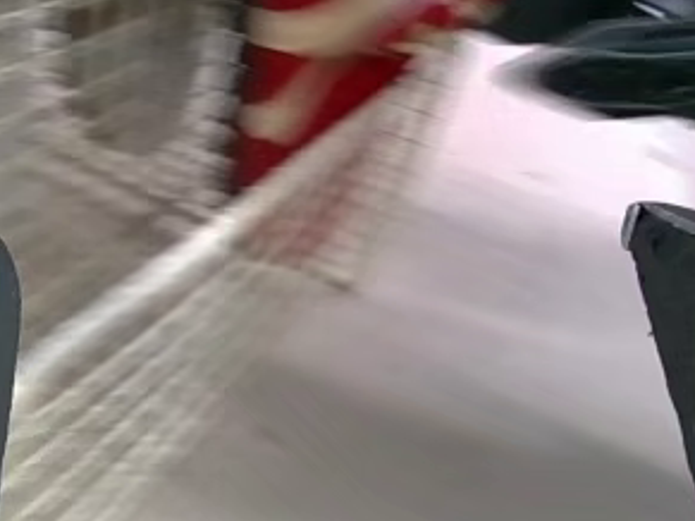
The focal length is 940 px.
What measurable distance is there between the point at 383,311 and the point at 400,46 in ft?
0.453

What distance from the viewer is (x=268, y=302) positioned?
324 millimetres

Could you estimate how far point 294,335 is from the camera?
344mm

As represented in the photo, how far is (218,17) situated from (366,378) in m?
0.133

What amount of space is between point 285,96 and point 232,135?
2.0 cm

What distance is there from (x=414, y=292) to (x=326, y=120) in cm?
13.8

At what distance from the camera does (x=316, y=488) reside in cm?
28.1

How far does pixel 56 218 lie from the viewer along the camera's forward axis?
1.127ft

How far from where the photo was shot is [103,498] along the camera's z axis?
252mm

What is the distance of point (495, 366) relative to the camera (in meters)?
0.366

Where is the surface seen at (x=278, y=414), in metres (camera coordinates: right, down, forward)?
(-0.022, 0.048, 0.305)

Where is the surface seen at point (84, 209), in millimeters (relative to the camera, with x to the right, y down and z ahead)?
(-100, -20, 357)

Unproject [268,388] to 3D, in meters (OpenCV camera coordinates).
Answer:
(-0.026, 0.041, 0.314)

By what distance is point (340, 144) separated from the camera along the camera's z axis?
0.926ft

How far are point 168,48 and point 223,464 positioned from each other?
0.124 meters

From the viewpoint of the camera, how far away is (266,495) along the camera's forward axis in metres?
0.273

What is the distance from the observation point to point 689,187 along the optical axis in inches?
23.00

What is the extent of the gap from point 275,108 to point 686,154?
44.0cm
